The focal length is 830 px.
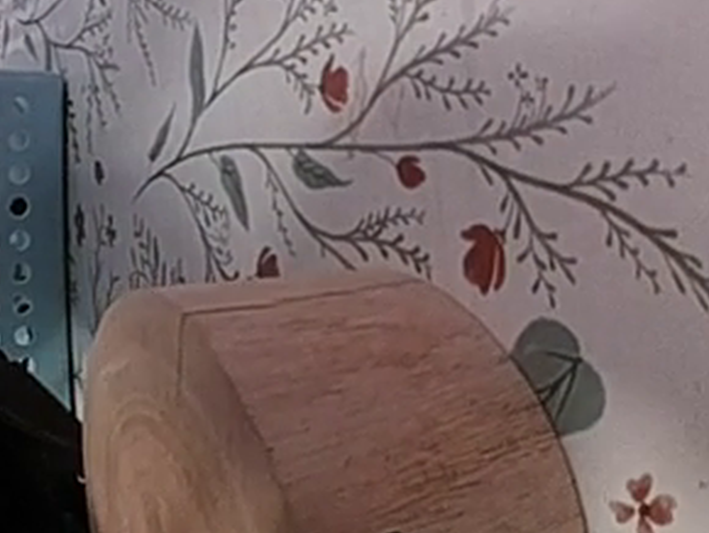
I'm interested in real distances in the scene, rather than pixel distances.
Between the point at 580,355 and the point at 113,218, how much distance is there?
22.1 cm

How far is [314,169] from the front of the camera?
0.18m

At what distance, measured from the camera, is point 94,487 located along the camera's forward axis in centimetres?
18.1

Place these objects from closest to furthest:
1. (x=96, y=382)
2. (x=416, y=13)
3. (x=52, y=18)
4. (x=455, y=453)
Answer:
(x=455, y=453)
(x=416, y=13)
(x=96, y=382)
(x=52, y=18)

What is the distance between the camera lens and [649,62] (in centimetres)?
10.7

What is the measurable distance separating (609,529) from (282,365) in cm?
5.6

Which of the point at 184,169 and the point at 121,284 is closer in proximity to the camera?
the point at 184,169

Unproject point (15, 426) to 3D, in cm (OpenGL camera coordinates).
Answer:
(-9.4, -4.7, -21.8)

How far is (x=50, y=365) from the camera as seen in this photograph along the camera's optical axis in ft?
1.23

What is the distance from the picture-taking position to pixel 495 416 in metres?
0.12

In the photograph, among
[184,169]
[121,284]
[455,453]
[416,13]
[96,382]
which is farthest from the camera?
[121,284]

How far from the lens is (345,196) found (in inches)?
6.80

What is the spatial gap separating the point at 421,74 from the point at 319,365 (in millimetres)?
59

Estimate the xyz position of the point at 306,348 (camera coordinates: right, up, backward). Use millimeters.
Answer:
(-7, -12, -122)

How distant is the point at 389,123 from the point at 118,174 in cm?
16.9

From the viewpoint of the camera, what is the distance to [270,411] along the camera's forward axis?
11.2 cm

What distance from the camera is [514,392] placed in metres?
0.13

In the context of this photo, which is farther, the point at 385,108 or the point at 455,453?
the point at 385,108

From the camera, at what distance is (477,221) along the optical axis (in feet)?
0.46

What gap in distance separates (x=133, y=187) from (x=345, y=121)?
135 millimetres

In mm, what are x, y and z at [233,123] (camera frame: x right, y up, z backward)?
(-32, 37, -214)

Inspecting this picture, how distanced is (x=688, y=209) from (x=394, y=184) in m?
0.07
